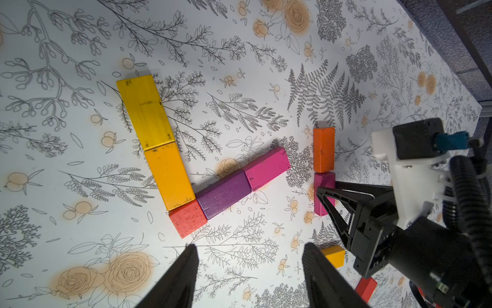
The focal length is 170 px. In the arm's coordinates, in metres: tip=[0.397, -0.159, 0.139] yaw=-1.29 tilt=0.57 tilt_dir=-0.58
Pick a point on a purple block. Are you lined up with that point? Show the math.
Purple block: pixel (228, 190)
Spot straight below the gripper: (206, 192)
Error right in the picture ≈ 0.024 m
Error up in the picture ≈ -0.001 m
Picture right, in the arm's axes = (cos(yaw), sin(yaw)) = (cos(-1.29), sin(-1.29)) = (0.277, -0.961)
Picture up, in the arm's axes = (-sin(yaw), cos(yaw)) = (0.961, 0.277)
Move = error right × picture right + error up × picture up = 0.024 × (0.277, -0.961) + (-0.001) × (0.961, 0.277) = (0.006, -0.023) m
New position = tip + move = (0.397, -0.159) + (0.006, -0.023) = (0.403, -0.182) m
Distance to move = √(0.006² + (-0.023)²) = 0.024 m
Lined up (within 0.02 m)? 0.024 ≥ 0.02, so no
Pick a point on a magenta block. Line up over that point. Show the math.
Magenta block: pixel (269, 166)
Spot straight below the gripper: (206, 192)
Error right in the picture ≈ 0.077 m
Error up in the picture ≈ 0.022 m
Picture right, in the arm's axes = (cos(yaw), sin(yaw)) = (cos(-1.29), sin(-1.29)) = (0.277, -0.961)
Picture up, in the arm's axes = (-sin(yaw), cos(yaw)) = (0.961, 0.277)
Move = error right × picture right + error up × picture up = 0.077 × (0.277, -0.961) + 0.022 × (0.961, 0.277) = (0.042, -0.068) m
New position = tip + move = (0.397, -0.159) + (0.042, -0.068) = (0.439, -0.227) m
Distance to move = √(0.042² + (-0.068)²) = 0.080 m
Already lined up (within 0.02 m)? 0.080 ≥ 0.02, so no
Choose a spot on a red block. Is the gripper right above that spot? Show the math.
Red block: pixel (187, 216)
Spot straight below the gripper: (206, 192)
Error right in the picture ≈ -0.022 m
Error up in the picture ≈ -0.021 m
Picture right, in the arm's axes = (cos(yaw), sin(yaw)) = (cos(-1.29), sin(-1.29)) = (0.277, -0.961)
Picture up, in the arm's axes = (-sin(yaw), cos(yaw)) = (0.961, 0.277)
Move = error right × picture right + error up × picture up = -0.022 × (0.277, -0.961) + (-0.021) × (0.961, 0.277) = (-0.026, 0.015) m
New position = tip + move = (0.397, -0.159) + (-0.026, 0.015) = (0.371, -0.144) m
Distance to move = √((-0.026)² + 0.015²) = 0.030 m
Lined up (within 0.02 m)? 0.030 ≥ 0.02, so no
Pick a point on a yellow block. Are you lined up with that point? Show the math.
Yellow block: pixel (141, 97)
Spot straight below the gripper: (206, 192)
Error right in the picture ≈ -0.056 m
Error up in the picture ≈ 0.090 m
Picture right, in the arm's axes = (cos(yaw), sin(yaw)) = (cos(-1.29), sin(-1.29)) = (0.277, -0.961)
Picture up, in the arm's axes = (-sin(yaw), cos(yaw)) = (0.961, 0.277)
Move = error right × picture right + error up × picture up = -0.056 × (0.277, -0.961) + 0.090 × (0.961, 0.277) = (0.071, 0.079) m
New position = tip + move = (0.397, -0.159) + (0.071, 0.079) = (0.468, -0.080) m
Distance to move = √(0.071² + 0.079²) = 0.106 m
Lined up (within 0.02 m)? 0.106 ≥ 0.02, so no
